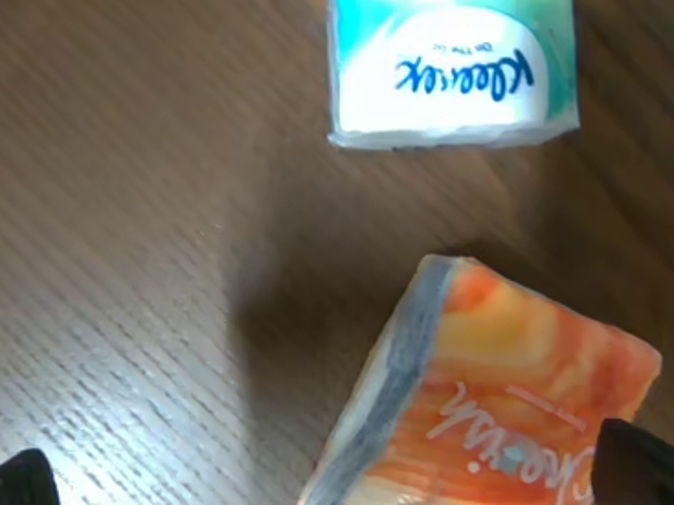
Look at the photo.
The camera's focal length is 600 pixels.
Q1. Which side edge of the image, left or right, would the orange tissue pack at <487, 428> reach first if pushed sideways along the shortest route out?
A1. Right

Q2. Would tapping the orange tissue pack at <487, 428> from the left move it closer to the middle of the image?
A2. No

